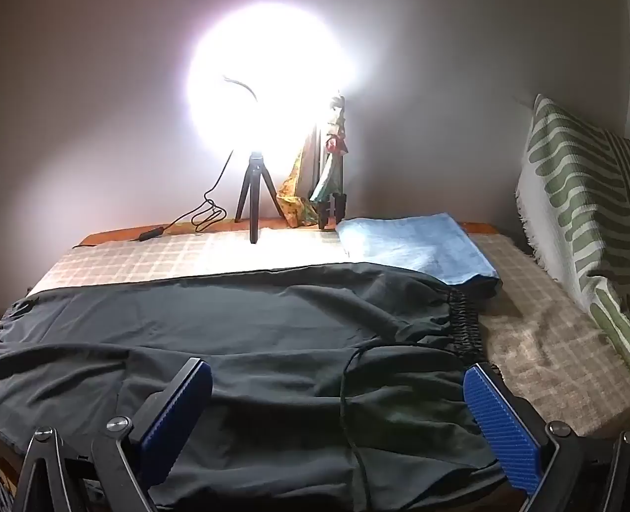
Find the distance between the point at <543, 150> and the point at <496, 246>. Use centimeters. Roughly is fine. The distance is about 31 cm.
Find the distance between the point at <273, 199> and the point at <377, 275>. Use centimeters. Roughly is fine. The distance is about 39 cm.
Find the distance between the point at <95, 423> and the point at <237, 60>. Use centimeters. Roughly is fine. The distance is about 73 cm.
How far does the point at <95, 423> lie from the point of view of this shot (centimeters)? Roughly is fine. Maybe 24 cm.
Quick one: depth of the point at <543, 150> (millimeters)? About 622 mm.
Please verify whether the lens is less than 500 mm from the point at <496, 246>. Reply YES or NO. NO
